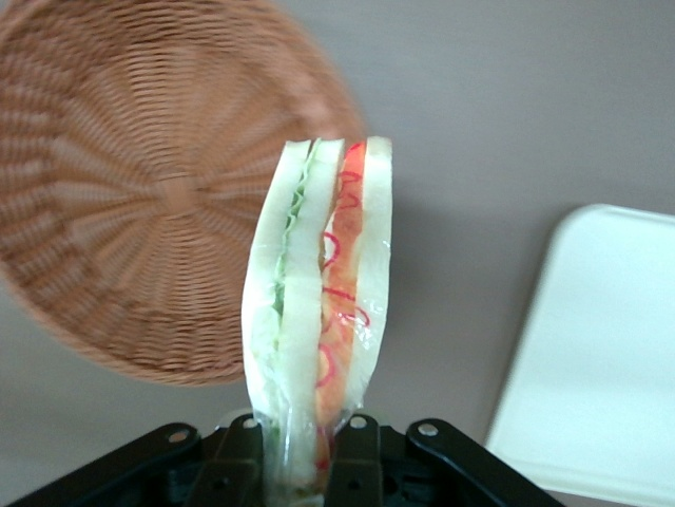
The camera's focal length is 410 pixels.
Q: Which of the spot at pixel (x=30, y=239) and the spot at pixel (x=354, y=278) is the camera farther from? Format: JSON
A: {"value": "spot at pixel (x=30, y=239)"}
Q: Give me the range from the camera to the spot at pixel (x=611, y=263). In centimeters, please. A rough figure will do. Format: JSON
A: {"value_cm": 33}
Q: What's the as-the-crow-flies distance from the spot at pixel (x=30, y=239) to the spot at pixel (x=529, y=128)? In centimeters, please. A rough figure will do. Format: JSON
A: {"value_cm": 39}
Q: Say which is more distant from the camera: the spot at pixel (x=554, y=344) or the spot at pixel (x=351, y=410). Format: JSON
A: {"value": "spot at pixel (x=554, y=344)"}
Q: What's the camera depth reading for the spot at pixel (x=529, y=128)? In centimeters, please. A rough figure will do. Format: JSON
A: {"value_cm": 30}
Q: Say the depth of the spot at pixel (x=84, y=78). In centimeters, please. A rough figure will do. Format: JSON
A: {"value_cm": 30}
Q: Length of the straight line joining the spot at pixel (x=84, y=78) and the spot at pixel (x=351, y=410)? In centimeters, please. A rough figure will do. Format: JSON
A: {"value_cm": 32}
